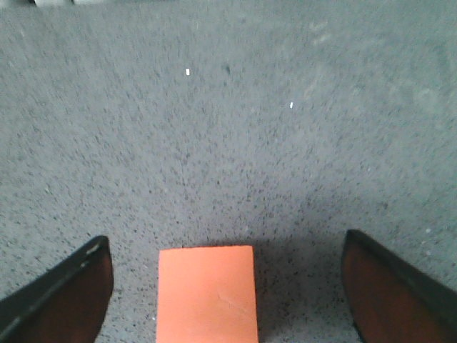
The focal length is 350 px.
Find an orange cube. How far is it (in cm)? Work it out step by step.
Location: (207, 286)
Edge pixels: (158, 294), (254, 294)
Span in pixels = 254 - 158 = 96 px
Real span ≈ 5.8 cm
Distance = focal length · real span / span in pixels = 350 · 5.8 / 96 = 21.1 cm
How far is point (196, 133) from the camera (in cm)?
33.7
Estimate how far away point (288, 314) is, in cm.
26.4
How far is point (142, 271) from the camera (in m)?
0.280
